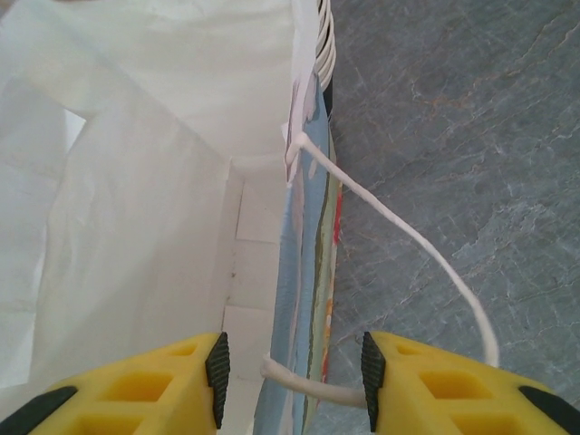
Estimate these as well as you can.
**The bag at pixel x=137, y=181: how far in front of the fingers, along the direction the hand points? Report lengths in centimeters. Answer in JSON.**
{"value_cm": 15}

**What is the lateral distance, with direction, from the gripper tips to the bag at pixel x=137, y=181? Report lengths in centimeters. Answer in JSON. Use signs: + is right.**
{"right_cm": -10}

